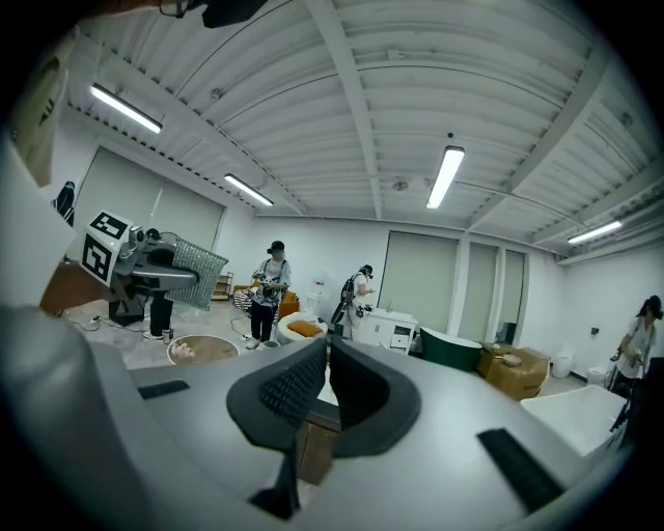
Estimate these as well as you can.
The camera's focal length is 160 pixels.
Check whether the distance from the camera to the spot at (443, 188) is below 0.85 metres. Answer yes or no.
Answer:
No.
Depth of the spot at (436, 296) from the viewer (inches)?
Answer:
111.2 inches.
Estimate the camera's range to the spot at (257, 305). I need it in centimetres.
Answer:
200.6 centimetres.
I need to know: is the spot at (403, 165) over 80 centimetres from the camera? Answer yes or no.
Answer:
Yes.
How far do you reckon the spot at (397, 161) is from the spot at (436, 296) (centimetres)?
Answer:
262.0 centimetres.
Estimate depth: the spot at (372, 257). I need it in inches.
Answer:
131.1 inches.
